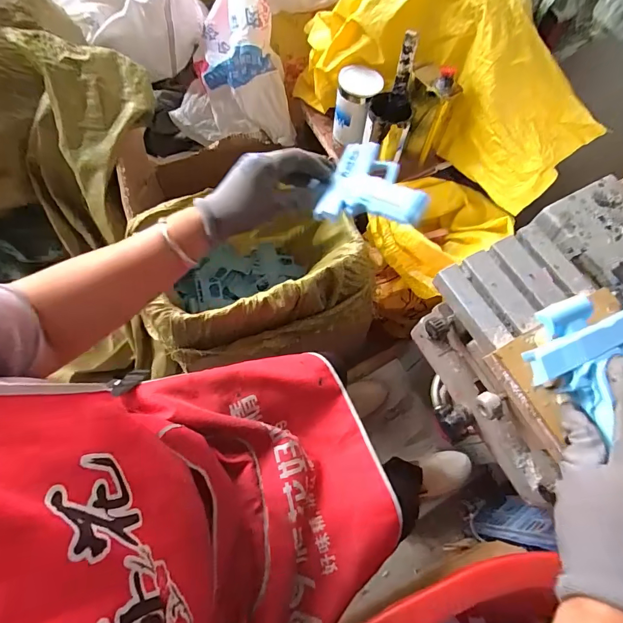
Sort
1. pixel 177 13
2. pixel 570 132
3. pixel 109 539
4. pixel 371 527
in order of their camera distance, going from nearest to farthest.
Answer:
pixel 109 539, pixel 371 527, pixel 570 132, pixel 177 13

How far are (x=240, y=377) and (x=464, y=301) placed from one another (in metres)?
0.361

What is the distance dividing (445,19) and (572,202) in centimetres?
54.3

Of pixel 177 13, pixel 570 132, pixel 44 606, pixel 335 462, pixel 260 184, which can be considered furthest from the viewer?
pixel 177 13

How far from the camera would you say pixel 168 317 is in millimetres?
685

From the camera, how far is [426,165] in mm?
998

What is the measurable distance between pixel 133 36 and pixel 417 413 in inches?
51.43

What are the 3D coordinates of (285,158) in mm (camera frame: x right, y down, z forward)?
(-27, -157, 399)

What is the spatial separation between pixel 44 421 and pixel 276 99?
1.013 metres

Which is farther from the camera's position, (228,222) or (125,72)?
(125,72)

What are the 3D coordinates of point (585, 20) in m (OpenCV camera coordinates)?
(0.541, -0.574, 0.748)

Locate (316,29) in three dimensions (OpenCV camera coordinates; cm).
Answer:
(1.4, -73.1, 100.0)

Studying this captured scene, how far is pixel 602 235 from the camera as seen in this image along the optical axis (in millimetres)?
459

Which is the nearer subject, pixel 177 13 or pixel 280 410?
pixel 280 410

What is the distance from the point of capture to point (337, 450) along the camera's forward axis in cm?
60.7

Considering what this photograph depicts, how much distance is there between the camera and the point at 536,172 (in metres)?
0.814

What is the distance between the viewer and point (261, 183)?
402 mm

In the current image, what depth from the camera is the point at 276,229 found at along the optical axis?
38.87 inches

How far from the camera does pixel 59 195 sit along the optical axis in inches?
34.67

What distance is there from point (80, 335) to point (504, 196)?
895mm

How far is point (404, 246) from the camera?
84.6cm

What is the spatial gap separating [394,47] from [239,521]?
3.114ft

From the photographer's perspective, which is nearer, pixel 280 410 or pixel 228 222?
pixel 228 222
